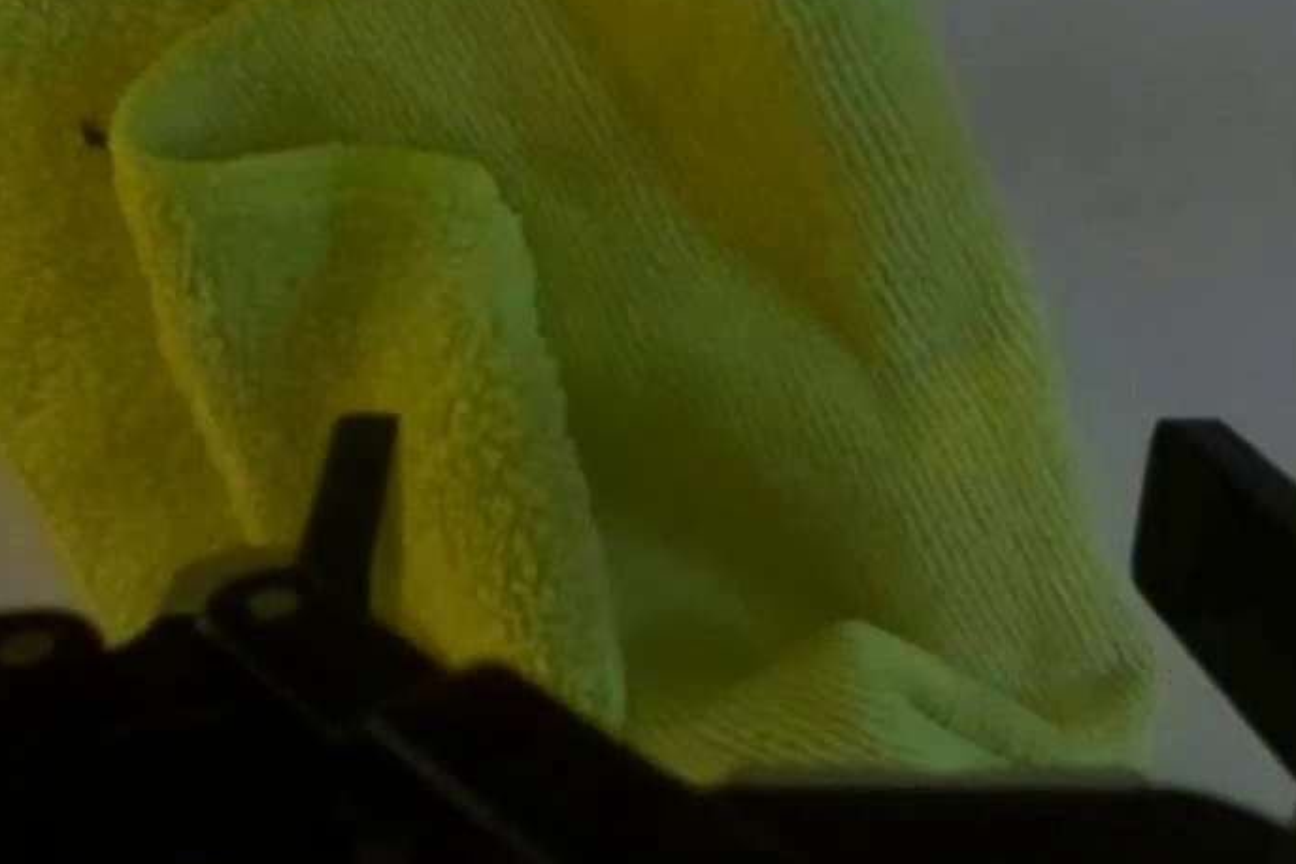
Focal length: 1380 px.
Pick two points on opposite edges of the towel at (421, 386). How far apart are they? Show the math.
True span ≈ 16.1 cm
Edges: (48, 523), (986, 181)
Apparent span = √((986 − 48)² + (523 − 181)²) = 998 px
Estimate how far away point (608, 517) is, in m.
0.21
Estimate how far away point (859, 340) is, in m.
0.19
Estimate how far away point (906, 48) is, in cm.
18.0
